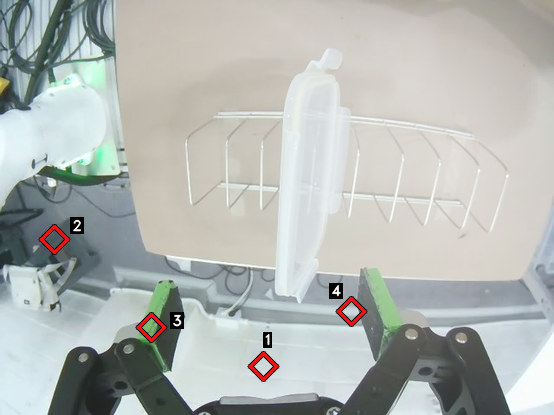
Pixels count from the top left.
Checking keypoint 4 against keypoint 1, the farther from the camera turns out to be keypoint 4.
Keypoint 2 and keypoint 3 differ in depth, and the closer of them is keypoint 3.
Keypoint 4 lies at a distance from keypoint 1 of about 561mm.
